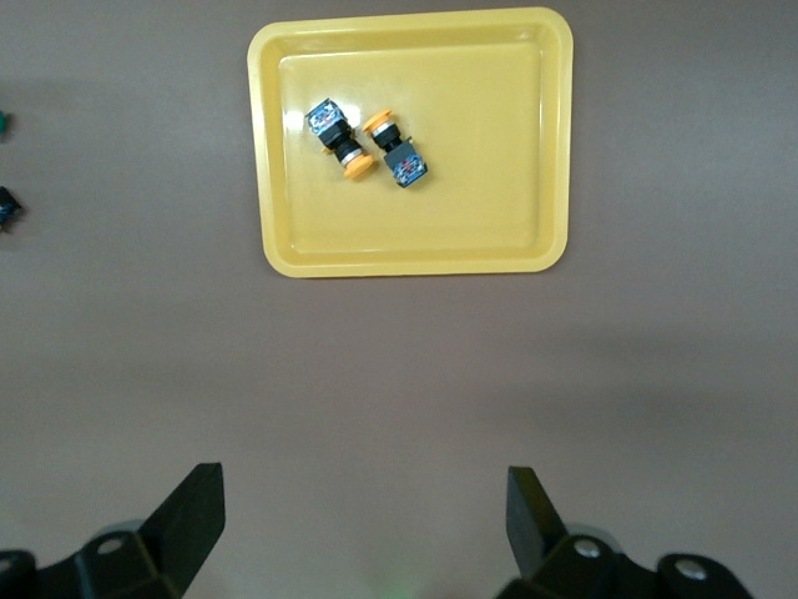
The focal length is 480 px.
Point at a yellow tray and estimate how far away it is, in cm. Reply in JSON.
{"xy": [475, 81], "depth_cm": 51.6}
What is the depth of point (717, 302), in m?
0.541
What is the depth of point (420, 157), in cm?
50.8
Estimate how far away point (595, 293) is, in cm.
54.9
